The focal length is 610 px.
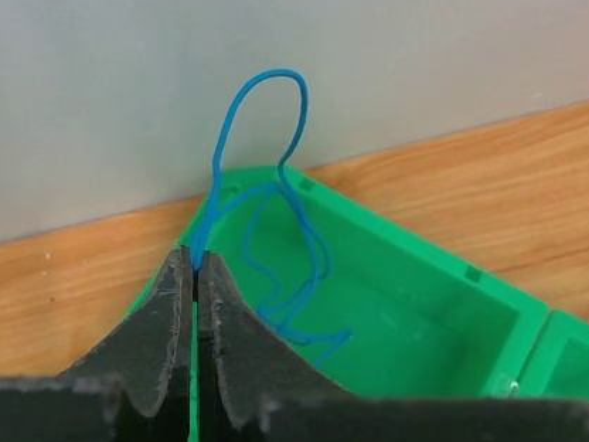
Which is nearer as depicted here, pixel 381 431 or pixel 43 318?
pixel 381 431

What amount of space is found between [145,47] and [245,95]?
0.07 m

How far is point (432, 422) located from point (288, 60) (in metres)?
0.27

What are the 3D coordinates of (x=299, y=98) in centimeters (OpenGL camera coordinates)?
(0.1, 6.4, -31.9)

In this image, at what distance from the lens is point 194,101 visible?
295 mm

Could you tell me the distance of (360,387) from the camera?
13.98 inches

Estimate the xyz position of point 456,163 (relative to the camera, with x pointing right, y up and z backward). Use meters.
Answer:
(0.101, 0.037, -0.407)

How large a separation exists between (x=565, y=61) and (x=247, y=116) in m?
0.19

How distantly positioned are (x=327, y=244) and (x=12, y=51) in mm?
195

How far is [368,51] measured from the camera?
0.30 metres

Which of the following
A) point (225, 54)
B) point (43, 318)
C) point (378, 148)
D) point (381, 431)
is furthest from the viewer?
point (378, 148)

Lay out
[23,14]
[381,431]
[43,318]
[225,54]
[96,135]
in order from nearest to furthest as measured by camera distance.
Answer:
[381,431] < [23,14] < [225,54] < [96,135] < [43,318]

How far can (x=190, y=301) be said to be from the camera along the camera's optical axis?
0.355 ft

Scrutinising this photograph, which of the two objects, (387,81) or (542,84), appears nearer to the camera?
(387,81)

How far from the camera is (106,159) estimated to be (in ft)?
1.05

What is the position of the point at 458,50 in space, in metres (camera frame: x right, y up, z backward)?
(0.081, 0.087, -0.321)

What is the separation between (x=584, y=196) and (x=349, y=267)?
156mm

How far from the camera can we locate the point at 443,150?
41.0cm

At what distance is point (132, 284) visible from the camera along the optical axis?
1.221 feet

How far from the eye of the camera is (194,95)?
289 millimetres

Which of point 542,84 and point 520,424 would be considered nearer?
point 520,424

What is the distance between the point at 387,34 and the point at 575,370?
18.4 cm

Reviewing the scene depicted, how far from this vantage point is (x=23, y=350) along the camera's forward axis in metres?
0.35
